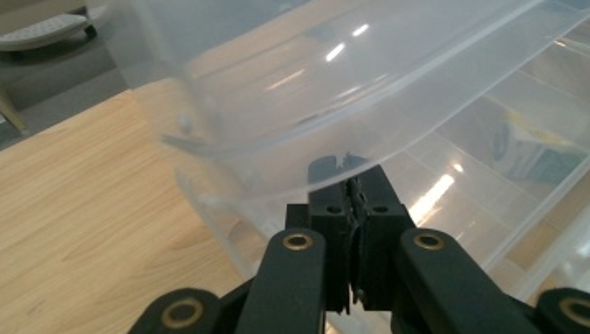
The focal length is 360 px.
Input: Guess how far point <178, 178> is from the lens. A rough figure will do.
Output: That's 13 inches.
Input: Range to point <22, 135>? A rough figure will do.
Output: It's about 51 inches away.
Input: I'm trying to figure out if point <93, 295> or point <155, 157> is closer to the camera. Which?
Output: Point <93, 295> is nearer.
Input: Going by depth from the camera, is point <10, 308> the nearer one relative to point <12, 178>? Reply YES or NO.
Output: YES
Input: Estimate how far point <22, 135> lies from point <12, 178> in the physical scene. A rough figure will do.
Output: Around 47 inches.
Input: How far away from the viewer does point <198, 206> sit? A rough figure will do.
Output: I'd say 12 inches.
